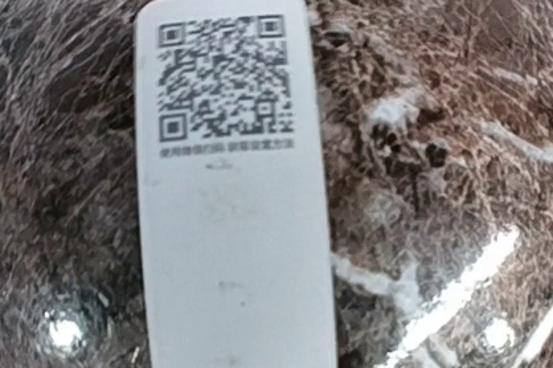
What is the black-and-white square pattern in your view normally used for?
It is normally scanned with a phone or other device to open a link or get information.

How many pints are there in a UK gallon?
Eight pints

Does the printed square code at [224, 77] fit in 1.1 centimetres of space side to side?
Nope

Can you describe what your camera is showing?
I see a long white object with a QR code and a line of small Chinese text on it, in front of a brown and grey mottled surface with shiny reflections.

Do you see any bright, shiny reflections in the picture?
Yes, there are some.

